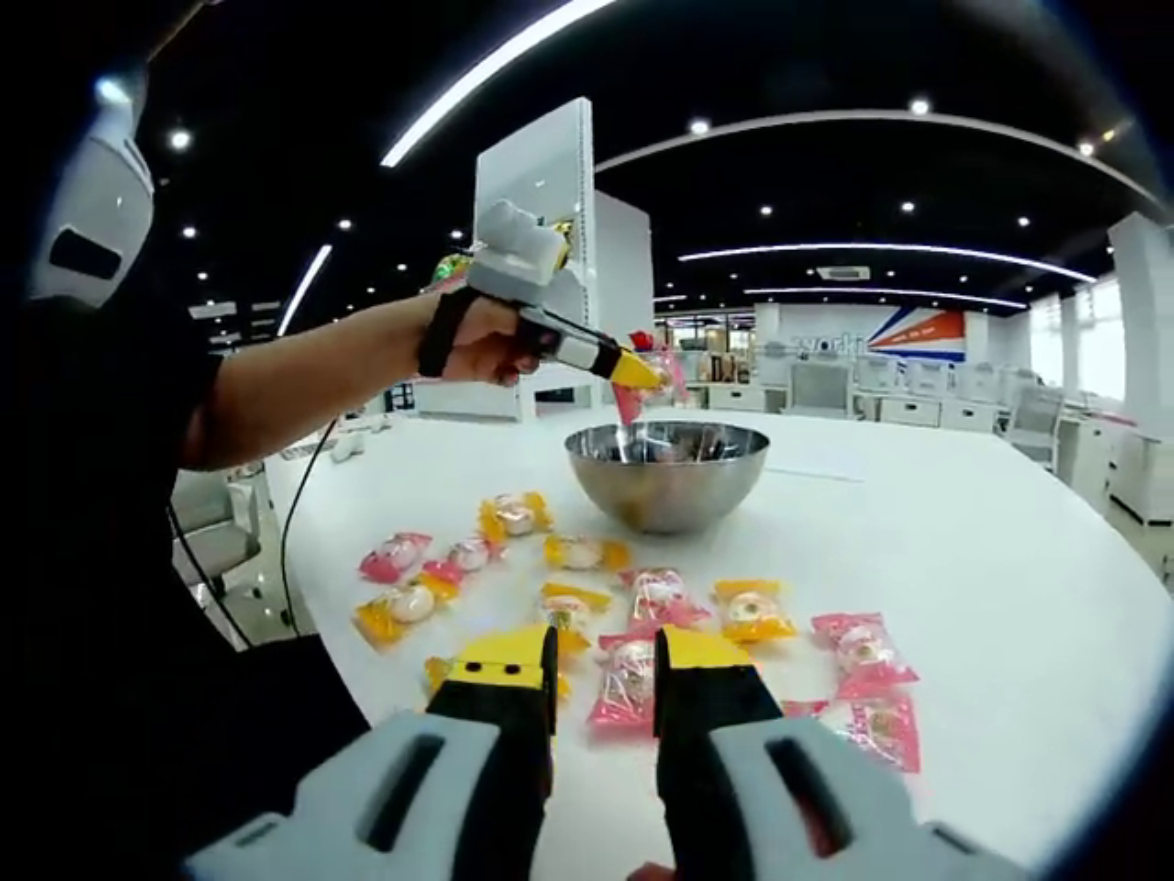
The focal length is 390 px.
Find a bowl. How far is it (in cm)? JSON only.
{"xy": [664, 481], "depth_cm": 29.1}
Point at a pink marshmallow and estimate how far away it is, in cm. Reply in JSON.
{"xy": [626, 685], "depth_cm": 16.2}
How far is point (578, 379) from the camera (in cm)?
132.1
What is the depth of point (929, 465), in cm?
49.7
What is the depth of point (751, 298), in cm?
547.7
